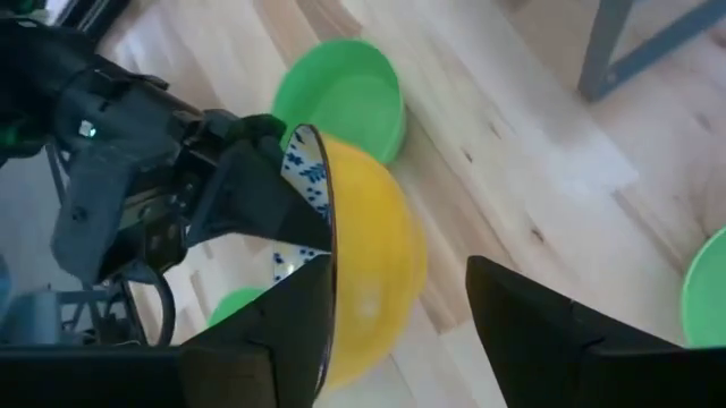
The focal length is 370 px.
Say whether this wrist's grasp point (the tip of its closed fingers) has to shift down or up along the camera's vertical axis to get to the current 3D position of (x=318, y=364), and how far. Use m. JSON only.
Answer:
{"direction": "down", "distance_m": 0.020}

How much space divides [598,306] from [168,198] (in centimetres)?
26.6

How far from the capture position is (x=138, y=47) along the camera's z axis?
478 mm

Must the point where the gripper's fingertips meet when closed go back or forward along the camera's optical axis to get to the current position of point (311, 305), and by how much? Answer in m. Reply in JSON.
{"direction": "back", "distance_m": 0.028}

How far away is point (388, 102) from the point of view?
0.312 metres

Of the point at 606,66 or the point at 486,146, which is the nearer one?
the point at 606,66

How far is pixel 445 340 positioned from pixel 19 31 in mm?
318

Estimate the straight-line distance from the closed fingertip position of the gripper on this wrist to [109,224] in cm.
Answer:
11.0

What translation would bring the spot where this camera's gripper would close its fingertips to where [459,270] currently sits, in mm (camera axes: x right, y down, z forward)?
(62, 29, 171)

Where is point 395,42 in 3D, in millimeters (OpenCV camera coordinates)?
(26, -145, 320)

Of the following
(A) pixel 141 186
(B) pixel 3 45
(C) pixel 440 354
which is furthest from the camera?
(C) pixel 440 354

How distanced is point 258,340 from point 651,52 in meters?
0.297

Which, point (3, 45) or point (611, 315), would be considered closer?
point (3, 45)

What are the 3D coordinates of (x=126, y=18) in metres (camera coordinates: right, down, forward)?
(-0.327, -0.259, 0.496)

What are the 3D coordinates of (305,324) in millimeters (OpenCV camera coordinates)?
(-13, 25, 78)

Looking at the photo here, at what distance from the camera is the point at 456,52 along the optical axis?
296 millimetres

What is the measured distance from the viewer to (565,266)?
0.251m

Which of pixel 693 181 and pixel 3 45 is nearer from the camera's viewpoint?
pixel 3 45

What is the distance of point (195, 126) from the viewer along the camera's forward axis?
0.188m

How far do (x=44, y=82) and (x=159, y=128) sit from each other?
0.063m

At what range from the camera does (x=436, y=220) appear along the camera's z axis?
292 mm

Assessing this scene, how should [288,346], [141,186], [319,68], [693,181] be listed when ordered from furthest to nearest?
[319,68] > [693,181] > [141,186] > [288,346]

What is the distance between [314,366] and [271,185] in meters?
0.121

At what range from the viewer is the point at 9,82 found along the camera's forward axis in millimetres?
178

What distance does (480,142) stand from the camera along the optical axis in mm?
282

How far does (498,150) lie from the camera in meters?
0.276
